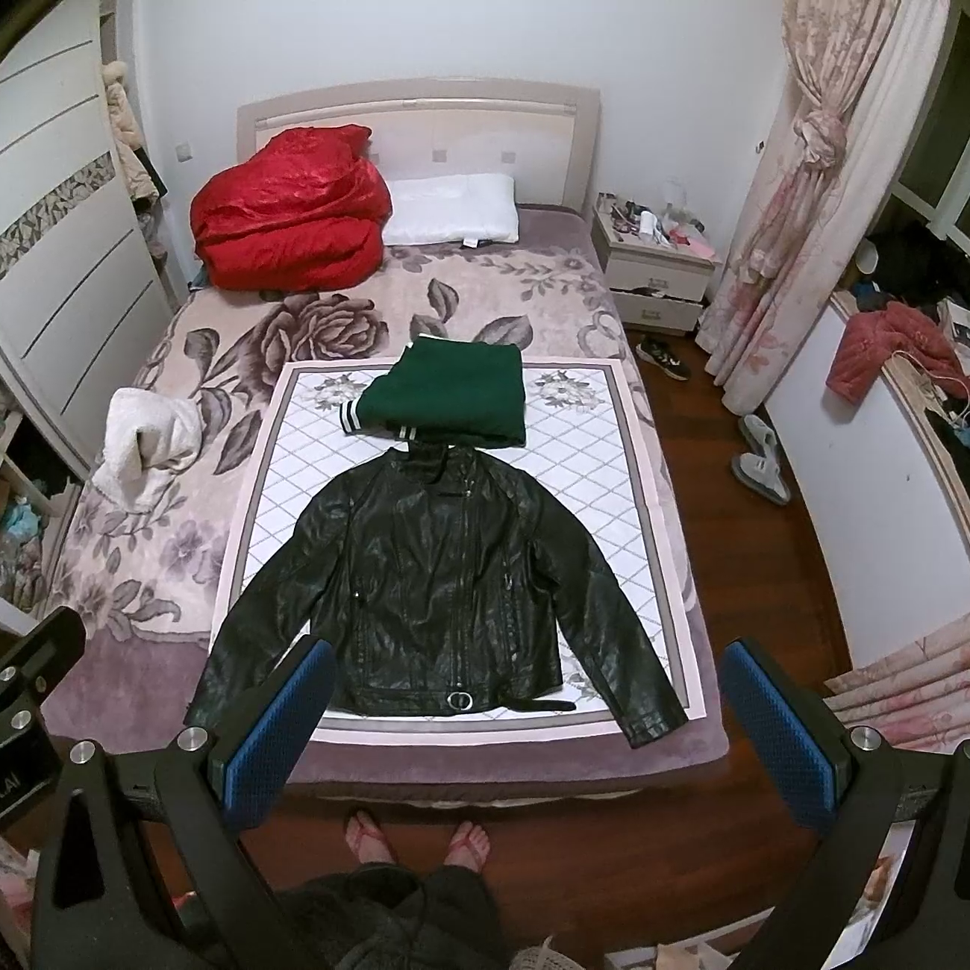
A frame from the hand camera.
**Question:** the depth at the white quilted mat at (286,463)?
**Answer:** Estimated at 89.7 cm.

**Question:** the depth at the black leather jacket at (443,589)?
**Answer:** Estimated at 80.5 cm.

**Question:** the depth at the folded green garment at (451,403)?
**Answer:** Estimated at 96.0 cm.

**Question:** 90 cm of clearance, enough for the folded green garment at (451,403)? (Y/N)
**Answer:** Y

